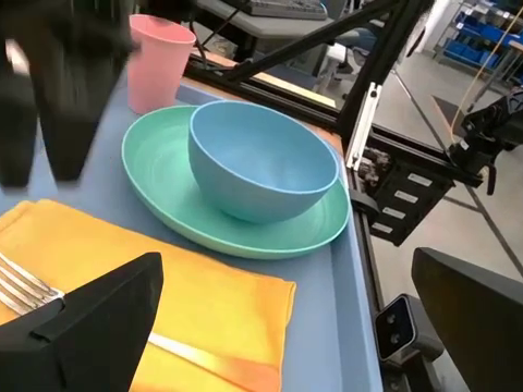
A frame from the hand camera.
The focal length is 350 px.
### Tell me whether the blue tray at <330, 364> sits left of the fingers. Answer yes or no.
no

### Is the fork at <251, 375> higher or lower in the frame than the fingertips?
The fork at <251, 375> is lower in the frame.

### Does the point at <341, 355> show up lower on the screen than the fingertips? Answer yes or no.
Yes.

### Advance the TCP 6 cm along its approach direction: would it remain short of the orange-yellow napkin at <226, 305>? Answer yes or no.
yes

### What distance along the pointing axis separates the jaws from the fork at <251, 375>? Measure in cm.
Estimated 8.7 cm.

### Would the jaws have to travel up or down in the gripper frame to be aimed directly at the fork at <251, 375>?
To aim directly at the fork at <251, 375>, the end effector must shift, in its own frame, down.

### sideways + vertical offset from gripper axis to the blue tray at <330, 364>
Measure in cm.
The alignment correction needed for the blue tray at <330, 364> in the gripper's frame is 5.1 cm to the right and 16.0 cm down.

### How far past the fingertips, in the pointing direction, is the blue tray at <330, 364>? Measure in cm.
It's 11.9 cm.

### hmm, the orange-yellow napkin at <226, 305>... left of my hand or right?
The orange-yellow napkin at <226, 305>? left.

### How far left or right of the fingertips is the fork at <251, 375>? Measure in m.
About 0.011 m to the left.

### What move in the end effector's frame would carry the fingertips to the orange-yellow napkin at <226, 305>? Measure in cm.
The gripper should go 3.1 cm to the left, 11.7 cm down and 13.5 cm forward.

